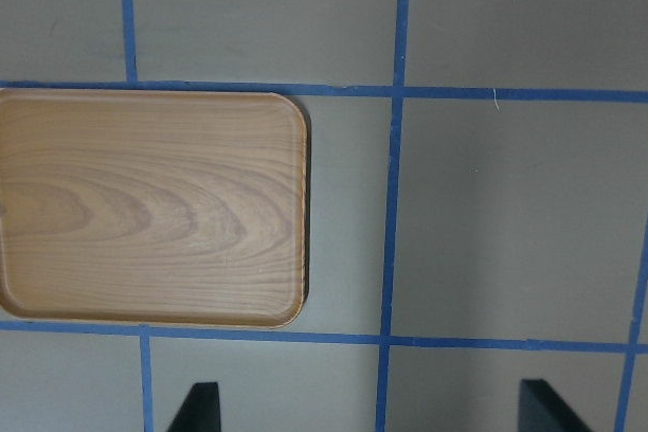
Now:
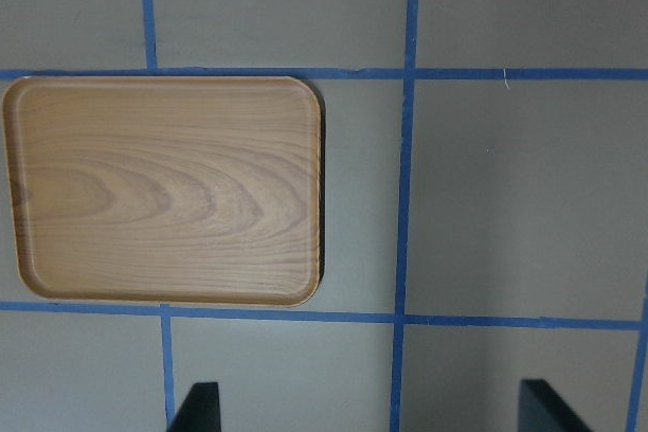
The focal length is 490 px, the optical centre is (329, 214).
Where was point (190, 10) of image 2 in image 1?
[172, 22]
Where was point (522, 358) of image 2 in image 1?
[509, 380]
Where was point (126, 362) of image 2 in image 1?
[103, 383]
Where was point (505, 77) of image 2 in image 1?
[495, 98]
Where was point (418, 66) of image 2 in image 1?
[407, 84]
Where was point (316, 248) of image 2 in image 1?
[300, 268]
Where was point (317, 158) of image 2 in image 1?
[302, 176]
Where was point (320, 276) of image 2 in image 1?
[304, 297]
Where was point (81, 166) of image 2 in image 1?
[56, 182]
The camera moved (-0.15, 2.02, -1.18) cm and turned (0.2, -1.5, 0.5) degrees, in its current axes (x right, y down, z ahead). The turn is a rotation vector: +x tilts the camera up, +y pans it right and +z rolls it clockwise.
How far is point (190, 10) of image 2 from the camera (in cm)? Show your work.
Same point in image 1: (172, 22)
Lens distortion: small
Corrected for the turn = (172, 22) rotated by (-0.2, 1.5, -0.5) degrees = (185, 27)
Disparity in y = 27 − 10 = 17 px
Pixels from centre = 27 − 214 = -187 px
Depth = (focal length × move down − pixels from centre × move ahead) / disparity = (490 × 2.02 − (-187) × (-1.18)) / 17 = (989.8 − 220.66) / 17 = 769.14 / 17 = 45.2 cm
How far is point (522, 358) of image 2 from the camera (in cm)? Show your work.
Same point in image 1: (509, 380)
Lens distortion: small
Corrected for the turn = (509, 380) rotated by (-0.2, 1.5, -0.5) degrees = (525, 382)
Disparity in y = 382 − 358 = 24 px
Pixels from centre = 382 − 214 = 168 px
Depth = (focal length × move down − pixels from centre × move ahead) / disparity = (490 × 2.02 − 168 × (-1.18)) / 24 = (989.8 − (-198.24)) / 24 = 1188.04 / 24 = 49.5 cm
